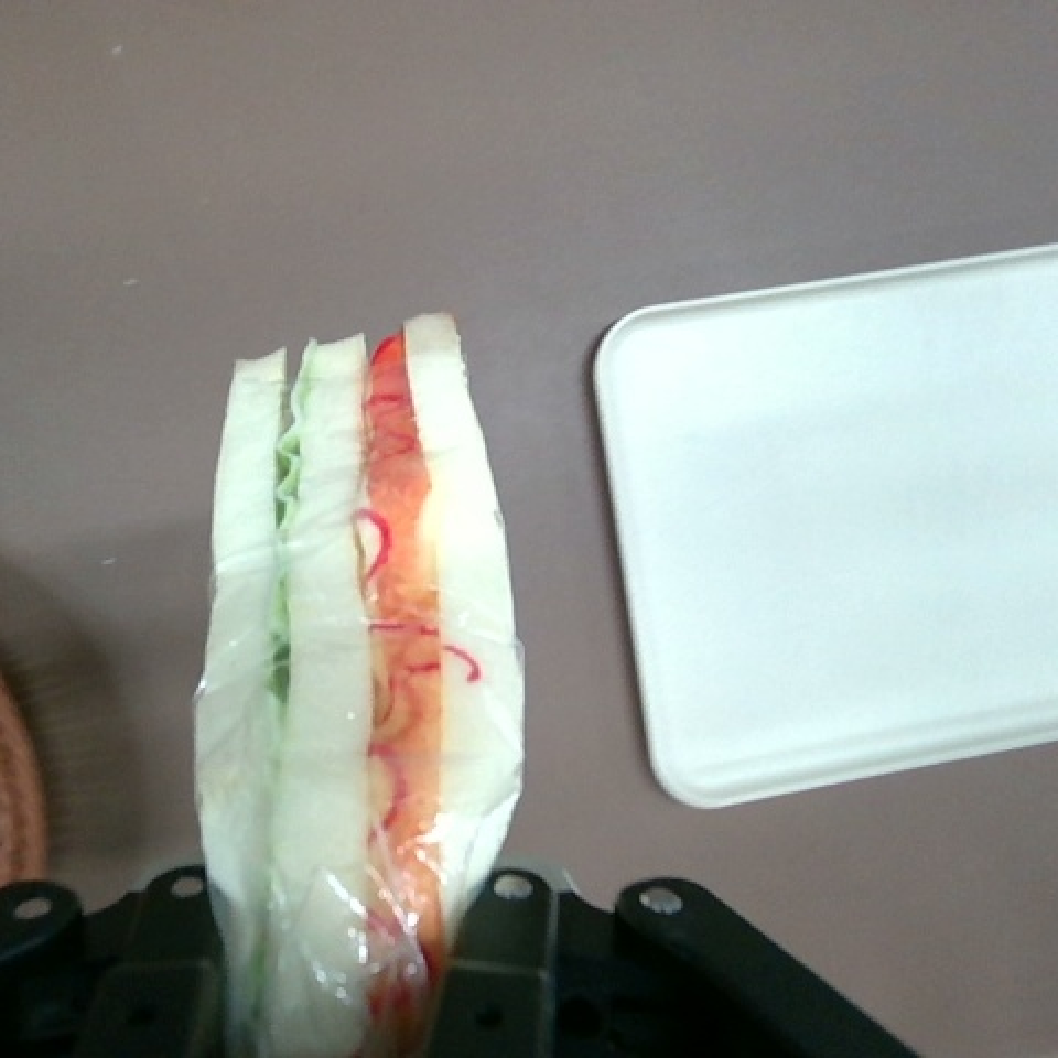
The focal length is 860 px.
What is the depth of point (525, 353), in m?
0.44
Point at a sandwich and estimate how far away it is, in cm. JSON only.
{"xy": [360, 682], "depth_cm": 12.5}
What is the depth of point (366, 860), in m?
0.11
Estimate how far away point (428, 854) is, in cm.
11.2
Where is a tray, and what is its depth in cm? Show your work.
Location: (884, 508)
Edge pixels: (854, 277), (930, 763)
Span in the image = √((930 − 854)² + (763 − 277)²) = 492 px
Actual span ≈ 26.8 cm
Distance = focal length × actual span ÷ span in the image = 860 × 26.8 ÷ 492 = 46.8 cm
